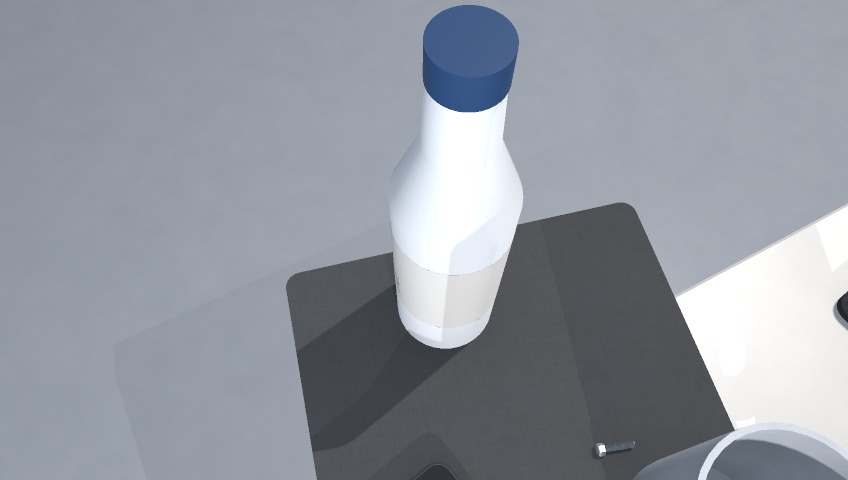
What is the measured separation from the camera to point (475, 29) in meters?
0.199

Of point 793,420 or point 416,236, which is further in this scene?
point 793,420

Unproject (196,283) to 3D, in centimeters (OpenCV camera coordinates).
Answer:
(-38.2, 7.3, 105.9)

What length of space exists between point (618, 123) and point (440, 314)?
3.232 feet

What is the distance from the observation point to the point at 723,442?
26.4cm

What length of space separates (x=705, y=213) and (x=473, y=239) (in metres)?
0.990

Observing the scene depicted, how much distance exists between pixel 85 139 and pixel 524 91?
84.4 centimetres

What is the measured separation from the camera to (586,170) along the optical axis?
1.164 metres

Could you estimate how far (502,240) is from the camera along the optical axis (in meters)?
0.272

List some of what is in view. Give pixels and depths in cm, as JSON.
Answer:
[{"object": "bolt", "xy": [613, 447], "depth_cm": 36.0}]

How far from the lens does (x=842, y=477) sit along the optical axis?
0.270 m

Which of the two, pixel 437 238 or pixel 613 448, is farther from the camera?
pixel 613 448

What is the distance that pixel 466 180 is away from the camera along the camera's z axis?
239 millimetres

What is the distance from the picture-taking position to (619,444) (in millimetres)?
361

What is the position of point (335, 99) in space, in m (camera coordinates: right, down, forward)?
(-0.173, -0.275, 1.233)

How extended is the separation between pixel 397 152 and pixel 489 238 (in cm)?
93.2

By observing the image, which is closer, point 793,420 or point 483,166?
point 483,166

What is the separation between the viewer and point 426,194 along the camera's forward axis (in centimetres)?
25.0
